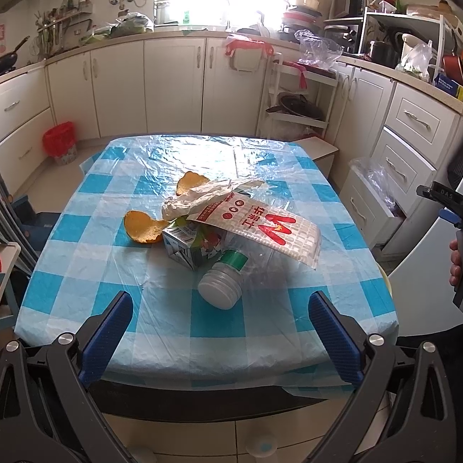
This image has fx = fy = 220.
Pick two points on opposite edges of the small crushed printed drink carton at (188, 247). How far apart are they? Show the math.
True size: about 5.1 cm
Edge pixels: (183, 265), (197, 223)
Size in the image = sqrt((197 - 183)^2 + (265 - 223)^2) = 44 px
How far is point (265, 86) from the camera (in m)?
1.114
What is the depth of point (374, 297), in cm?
23.0
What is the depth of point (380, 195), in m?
0.653
